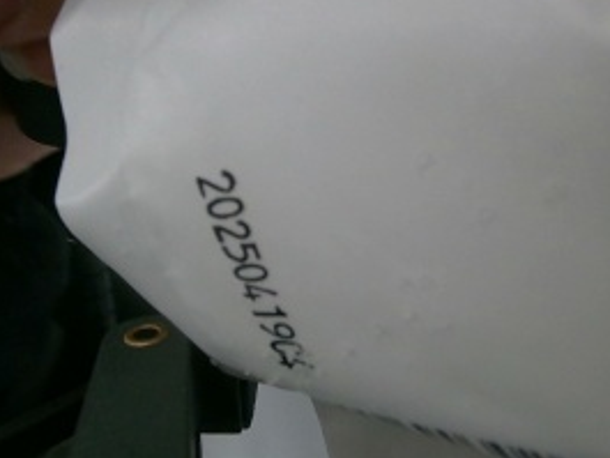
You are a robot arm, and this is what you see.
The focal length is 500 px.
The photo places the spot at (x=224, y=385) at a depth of 8 centimetres.
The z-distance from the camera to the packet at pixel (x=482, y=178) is 5 centimetres.
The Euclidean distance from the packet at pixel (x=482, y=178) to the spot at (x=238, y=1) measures 3 centimetres.
